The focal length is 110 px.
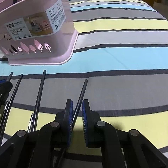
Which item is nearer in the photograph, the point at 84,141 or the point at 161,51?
the point at 84,141

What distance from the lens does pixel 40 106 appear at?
13.3cm

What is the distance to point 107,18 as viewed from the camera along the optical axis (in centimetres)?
21.1

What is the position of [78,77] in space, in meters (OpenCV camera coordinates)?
(-0.008, -0.008, 0.145)

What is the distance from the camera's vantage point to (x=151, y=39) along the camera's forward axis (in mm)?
154

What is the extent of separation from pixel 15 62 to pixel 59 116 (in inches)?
6.33

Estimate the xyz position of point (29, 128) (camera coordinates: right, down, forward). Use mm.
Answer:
(-69, 59, 120)

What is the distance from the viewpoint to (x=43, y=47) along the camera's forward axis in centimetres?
14.3

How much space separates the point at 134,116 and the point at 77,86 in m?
0.08

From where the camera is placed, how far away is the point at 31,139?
0.214ft

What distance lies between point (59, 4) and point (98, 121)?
144mm

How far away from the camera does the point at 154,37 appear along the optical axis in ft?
0.51

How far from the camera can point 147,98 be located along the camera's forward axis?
0.11 m

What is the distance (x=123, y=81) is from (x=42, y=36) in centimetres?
11.9

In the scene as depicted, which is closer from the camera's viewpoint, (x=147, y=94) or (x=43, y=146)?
(x=43, y=146)

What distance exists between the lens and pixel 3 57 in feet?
0.67

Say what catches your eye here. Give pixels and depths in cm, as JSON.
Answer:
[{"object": "striped tablecloth", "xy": [129, 56], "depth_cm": 14.6}]
